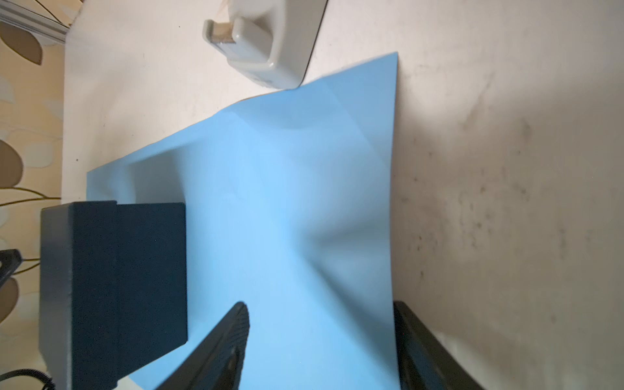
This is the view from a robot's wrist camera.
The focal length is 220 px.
Operator: Which of point <459, 112> or point <203, 229> is the shorter distance from the camera? Return JSON.
Robot: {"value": "point <459, 112>"}
Operator: Please compare point <205, 163> and point <435, 221> and say which is nearer to the camera. Return JSON.
Robot: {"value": "point <435, 221>"}
Operator: Camera-to-point <247, 289> range, in m? No need to be exact. Return JSON.
Robot: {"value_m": 0.16}
Operator: Which of these is closer to the viewer: point <477, 41> or point <341, 305>? Return JSON.
Robot: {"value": "point <477, 41>"}
Operator: Say how far point <203, 229> is from point <459, 112>. Give it in m. No need to be exact. Return JSON.
Robot: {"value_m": 0.20}
